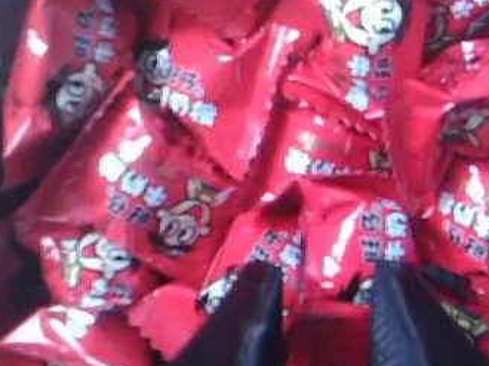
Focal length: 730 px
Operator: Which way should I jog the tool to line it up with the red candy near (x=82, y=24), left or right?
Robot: Hmm, left.
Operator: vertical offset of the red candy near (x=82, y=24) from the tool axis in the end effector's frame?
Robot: It's 4.2 centimetres up in the gripper's frame.
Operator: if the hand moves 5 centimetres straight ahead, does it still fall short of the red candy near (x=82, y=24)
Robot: No.
